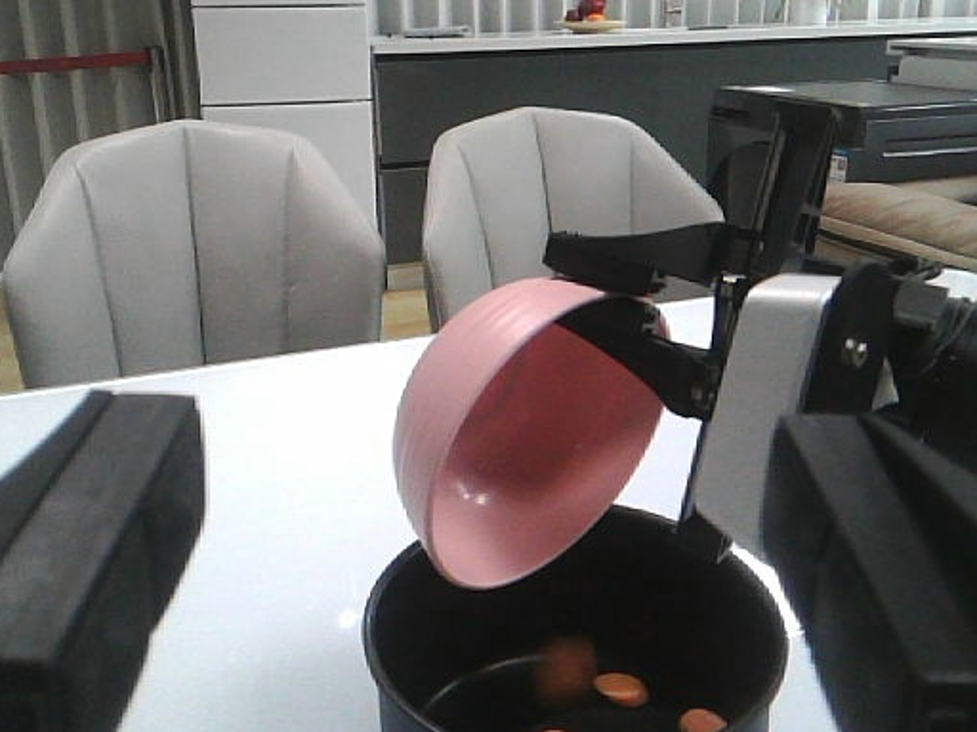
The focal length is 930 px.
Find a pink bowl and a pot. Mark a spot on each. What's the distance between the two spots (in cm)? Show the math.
Pink bowl: pixel (525, 427), depth: about 40.6 cm
Pot: pixel (670, 618), depth: about 43.8 cm
Difference in the image plane: about 11.7 cm
Depth difference = 43.8 - 40.6 = 3.2 cm
Total distance = sqrt(difference in the image plane^2 + depth difference^2) = sqrt(11.7^2 + 3.2^2) = 12.1 cm
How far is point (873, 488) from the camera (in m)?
0.092
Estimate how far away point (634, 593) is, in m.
0.447
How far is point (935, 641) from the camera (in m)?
0.076
